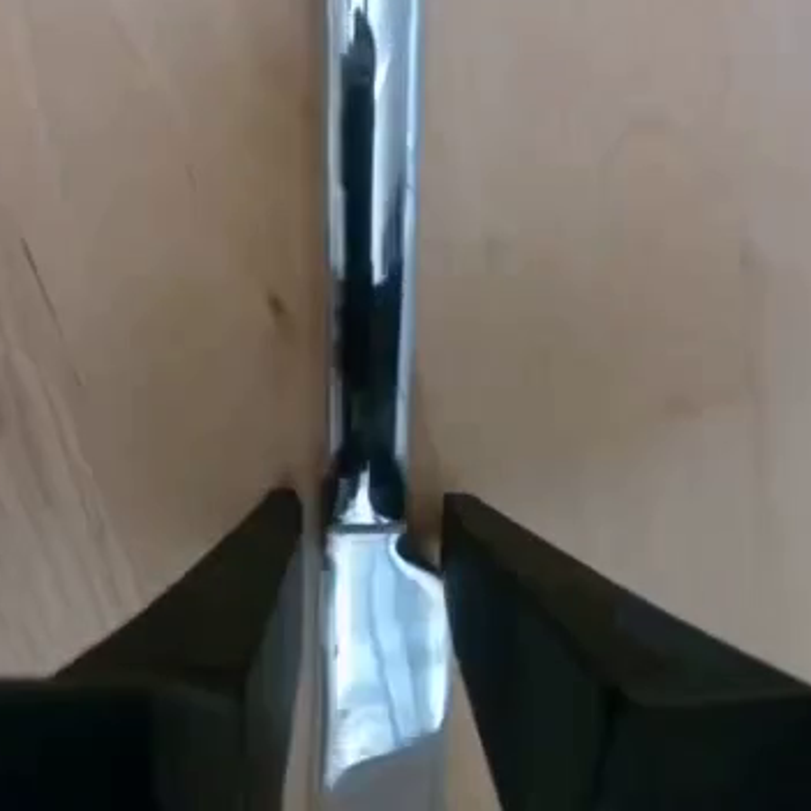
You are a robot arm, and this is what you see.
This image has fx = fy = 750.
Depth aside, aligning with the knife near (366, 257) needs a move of 2 mm to the left and 40 mm up.
